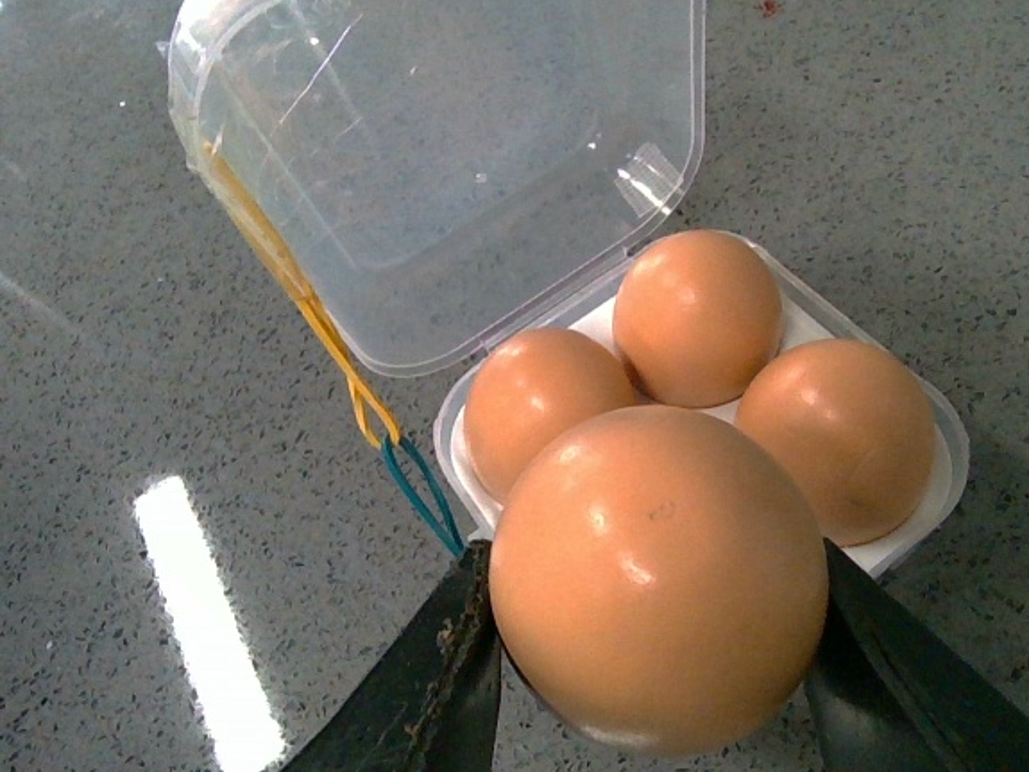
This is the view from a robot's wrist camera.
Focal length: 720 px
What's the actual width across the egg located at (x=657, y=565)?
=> 0.039 m.
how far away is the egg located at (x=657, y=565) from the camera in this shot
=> 0.074 m.
